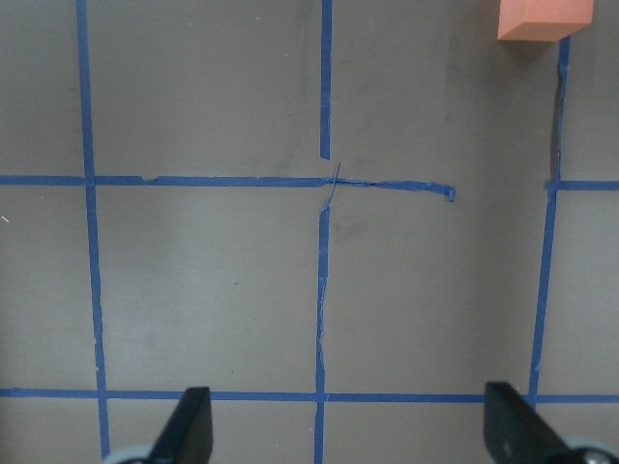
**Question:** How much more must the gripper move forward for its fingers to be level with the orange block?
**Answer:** 25.8 cm.

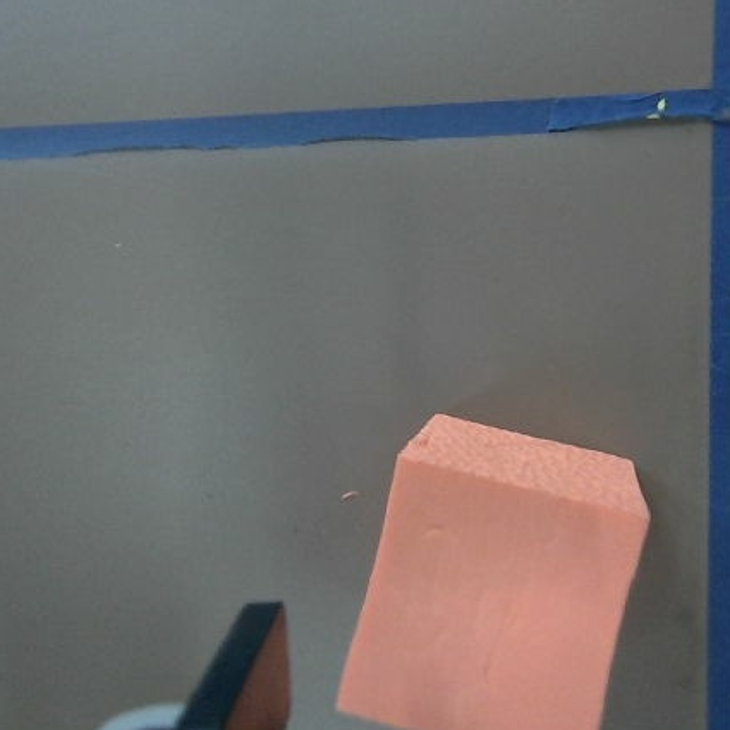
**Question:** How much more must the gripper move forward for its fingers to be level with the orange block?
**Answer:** 1.6 cm.

